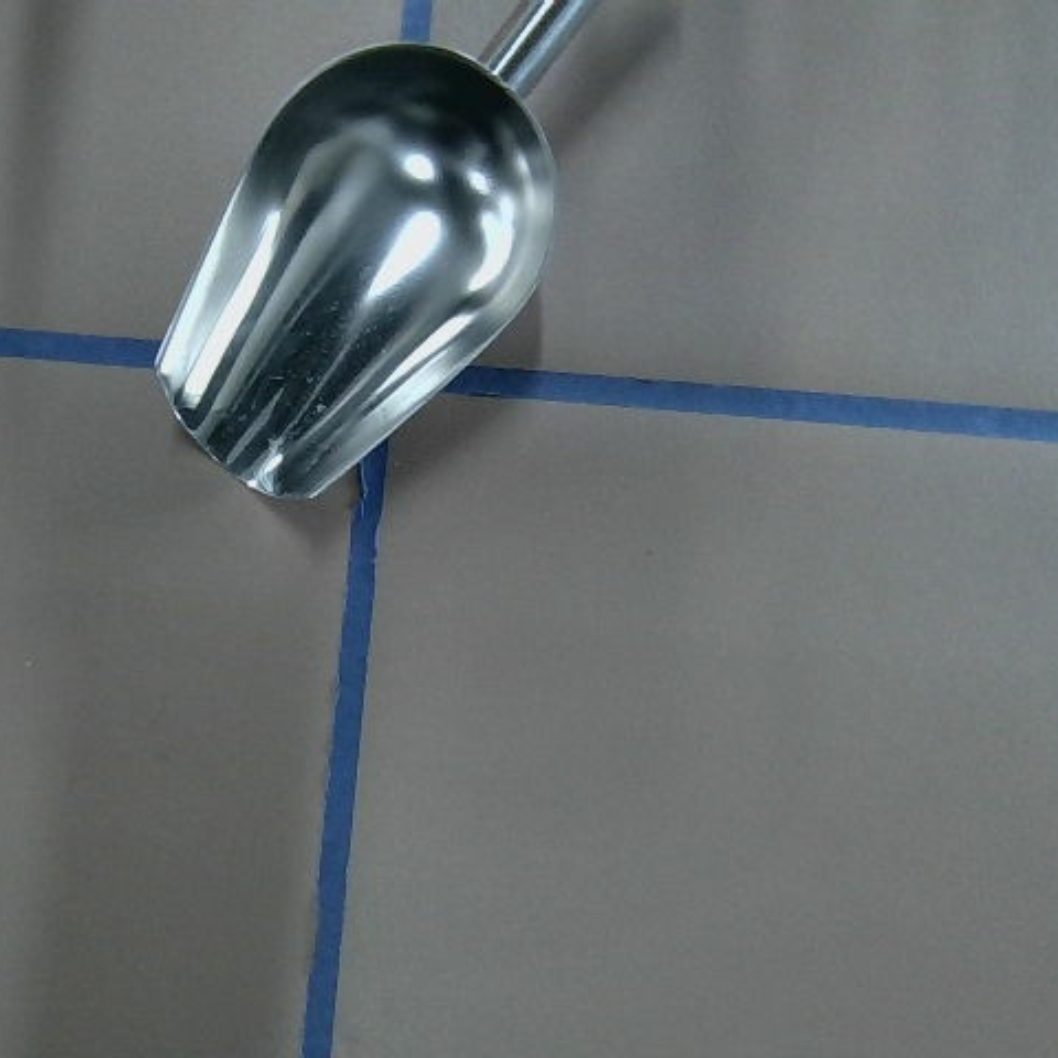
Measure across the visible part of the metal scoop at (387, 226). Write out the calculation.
Physical size ~ 9.6 cm
Endpoints: (252, 159), (528, 297)
Size in the image = sqrt((528 - 252)**2 + (297 - 159)**2) = 309 px
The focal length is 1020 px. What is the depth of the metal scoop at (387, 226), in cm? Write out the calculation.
Distance from the camera = focal length * physical size / size in the image = 1020 * 9.6 / 309 = 31.7 cm
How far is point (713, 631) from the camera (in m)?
0.340
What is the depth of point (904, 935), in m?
0.332
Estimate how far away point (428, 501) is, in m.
0.347
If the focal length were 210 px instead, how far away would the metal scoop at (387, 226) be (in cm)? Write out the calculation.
Distance from the camera = focal length * physical size / size in the image = 210 * 9.6 / 309 = 6.5 cm
